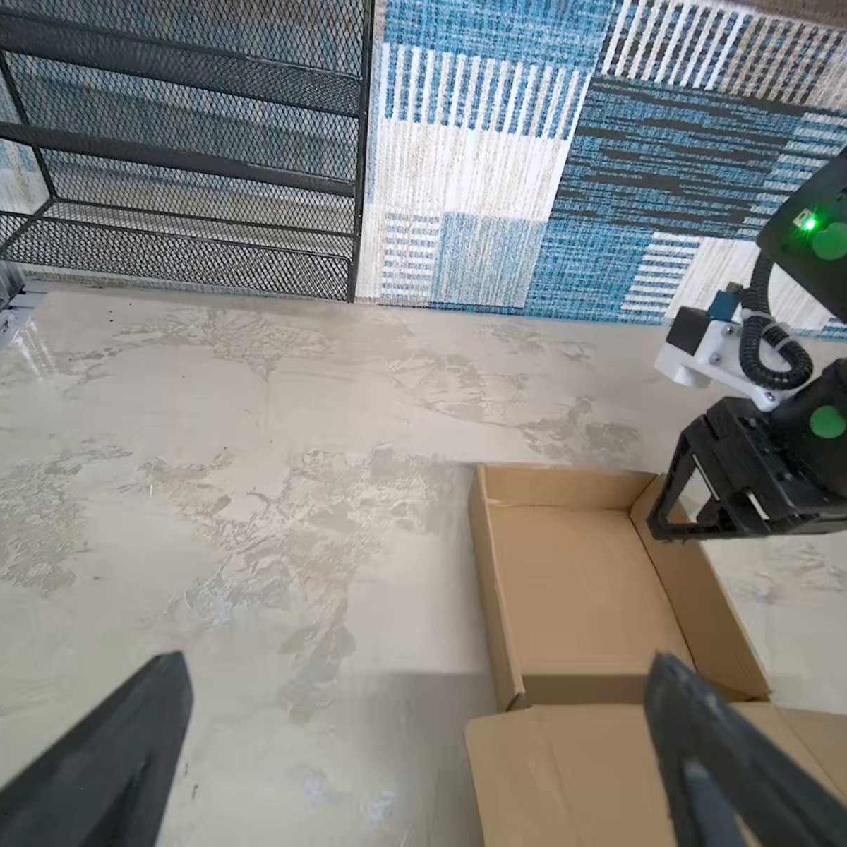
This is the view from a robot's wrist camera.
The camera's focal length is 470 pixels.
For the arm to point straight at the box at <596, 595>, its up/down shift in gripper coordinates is 0.190 metres down.
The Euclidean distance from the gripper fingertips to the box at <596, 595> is 0.309 metres.
